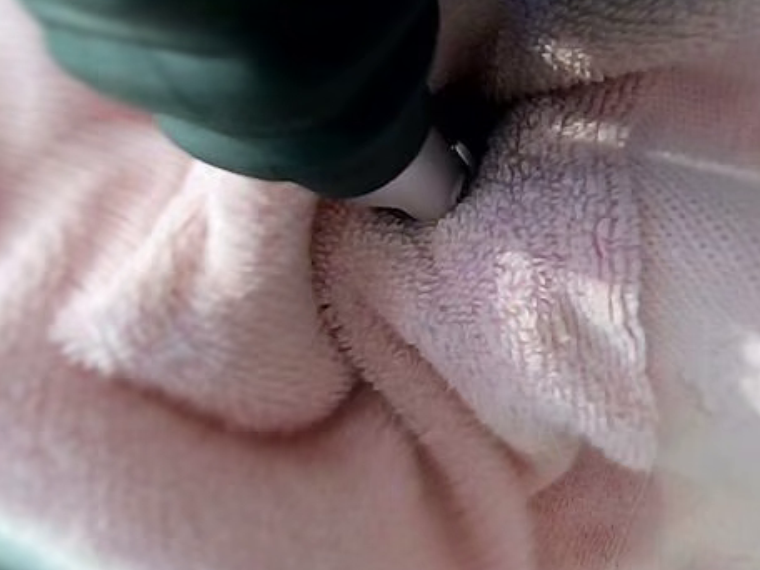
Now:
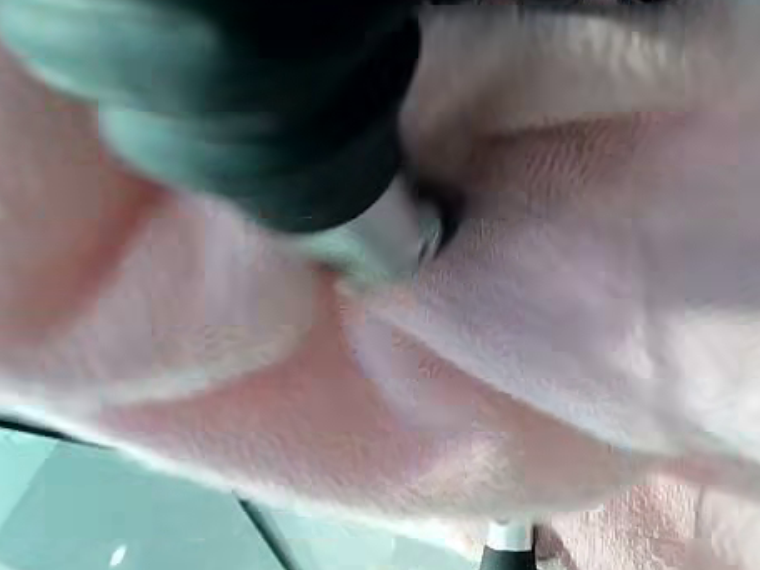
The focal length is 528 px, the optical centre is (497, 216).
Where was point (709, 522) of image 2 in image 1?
out of view
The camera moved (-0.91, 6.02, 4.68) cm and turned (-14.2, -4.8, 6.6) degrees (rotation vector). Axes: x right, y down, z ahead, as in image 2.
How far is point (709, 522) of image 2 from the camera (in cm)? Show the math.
Same point in image 1: out of view, so can't triangulate
Depth ~ 17.8 cm
